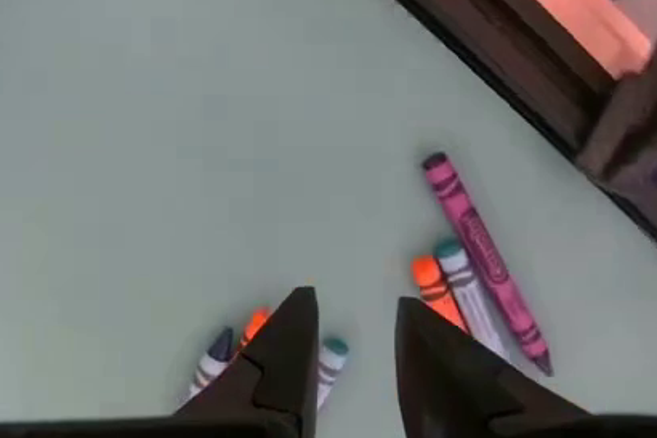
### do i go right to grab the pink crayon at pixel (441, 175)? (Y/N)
Y

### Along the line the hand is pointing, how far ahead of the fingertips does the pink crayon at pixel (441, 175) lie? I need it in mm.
56 mm.

